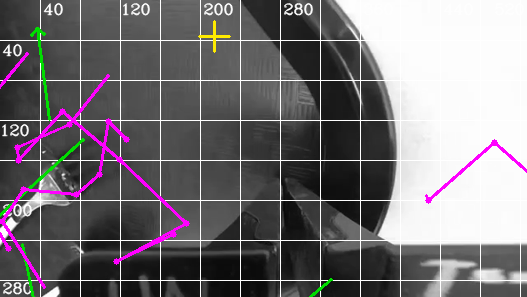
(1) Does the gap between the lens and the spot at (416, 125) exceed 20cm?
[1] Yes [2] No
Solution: 2
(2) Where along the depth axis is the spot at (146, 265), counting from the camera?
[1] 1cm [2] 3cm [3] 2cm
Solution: 2
